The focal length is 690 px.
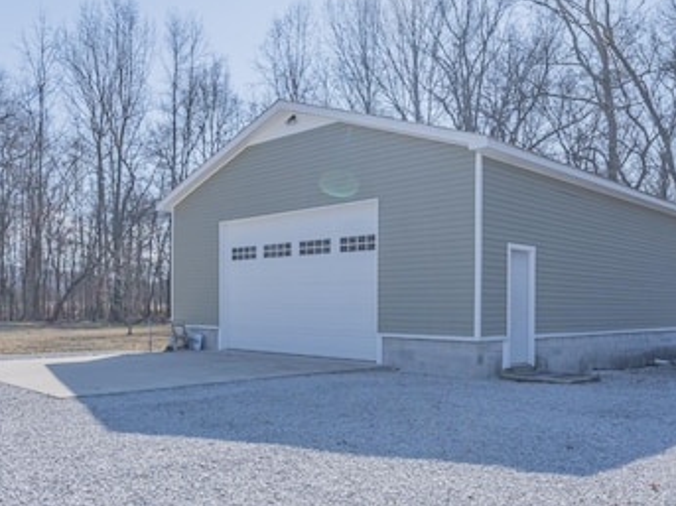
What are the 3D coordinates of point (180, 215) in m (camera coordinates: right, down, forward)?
(-3.56, -0.81, 15.52)

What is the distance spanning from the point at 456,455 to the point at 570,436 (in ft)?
4.69

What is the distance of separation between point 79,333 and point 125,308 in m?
9.51

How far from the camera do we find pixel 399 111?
1086 inches

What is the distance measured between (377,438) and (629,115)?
20.6 metres

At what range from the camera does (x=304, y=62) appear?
2989 cm

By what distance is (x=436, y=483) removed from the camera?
14.9 feet

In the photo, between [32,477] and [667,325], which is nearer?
[32,477]

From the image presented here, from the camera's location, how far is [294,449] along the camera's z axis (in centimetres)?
548

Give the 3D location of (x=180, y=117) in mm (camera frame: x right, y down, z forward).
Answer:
(-7500, -6355, 33079)

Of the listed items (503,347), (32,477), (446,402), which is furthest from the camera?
(503,347)

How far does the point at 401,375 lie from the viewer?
33.8 ft

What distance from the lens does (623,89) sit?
23.3 meters

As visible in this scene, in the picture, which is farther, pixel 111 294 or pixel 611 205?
pixel 111 294

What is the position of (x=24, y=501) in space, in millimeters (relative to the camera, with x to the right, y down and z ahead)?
(-1887, 1494, 3956)

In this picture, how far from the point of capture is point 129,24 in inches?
1294

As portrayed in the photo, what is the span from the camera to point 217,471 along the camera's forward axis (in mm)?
4734

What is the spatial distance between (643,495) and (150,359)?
9.65m

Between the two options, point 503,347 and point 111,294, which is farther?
point 111,294

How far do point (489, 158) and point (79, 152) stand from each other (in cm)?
2575

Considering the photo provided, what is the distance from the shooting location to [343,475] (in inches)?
186

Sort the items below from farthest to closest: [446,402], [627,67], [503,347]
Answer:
[627,67], [503,347], [446,402]

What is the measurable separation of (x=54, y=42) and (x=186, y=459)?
105 ft
